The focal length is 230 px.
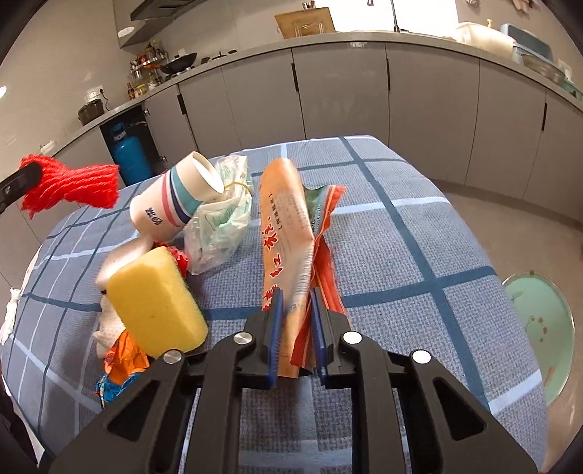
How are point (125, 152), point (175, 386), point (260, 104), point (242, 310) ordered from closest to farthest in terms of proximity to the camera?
point (175, 386)
point (242, 310)
point (260, 104)
point (125, 152)

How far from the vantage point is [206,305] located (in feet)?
0.57

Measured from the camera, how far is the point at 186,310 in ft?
0.43

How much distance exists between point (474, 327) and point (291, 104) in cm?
116.8

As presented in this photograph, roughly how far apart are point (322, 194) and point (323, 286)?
0.07m

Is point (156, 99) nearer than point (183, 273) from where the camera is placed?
No

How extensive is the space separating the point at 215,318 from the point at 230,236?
69 mm

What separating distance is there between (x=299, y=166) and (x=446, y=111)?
0.90m

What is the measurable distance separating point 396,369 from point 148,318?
5.58 inches

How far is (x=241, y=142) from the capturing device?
4.248ft

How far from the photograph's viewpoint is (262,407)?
10.8cm

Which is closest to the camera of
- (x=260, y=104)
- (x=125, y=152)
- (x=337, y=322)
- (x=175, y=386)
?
(x=175, y=386)

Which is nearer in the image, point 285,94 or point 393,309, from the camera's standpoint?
point 393,309

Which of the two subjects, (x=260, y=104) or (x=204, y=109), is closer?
(x=260, y=104)

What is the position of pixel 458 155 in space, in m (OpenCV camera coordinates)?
(0.797, -0.391, 0.827)

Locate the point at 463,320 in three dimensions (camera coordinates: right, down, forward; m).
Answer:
(0.121, 0.059, 0.120)

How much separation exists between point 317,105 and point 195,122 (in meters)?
0.85

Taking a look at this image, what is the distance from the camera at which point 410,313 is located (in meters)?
0.14

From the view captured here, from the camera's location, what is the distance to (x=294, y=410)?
105mm

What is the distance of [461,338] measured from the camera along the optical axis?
0.11 metres

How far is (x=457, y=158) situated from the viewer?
84.4 centimetres

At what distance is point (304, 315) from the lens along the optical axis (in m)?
0.11

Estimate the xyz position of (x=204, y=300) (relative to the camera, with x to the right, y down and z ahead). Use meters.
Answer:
(-0.073, 0.053, 0.176)
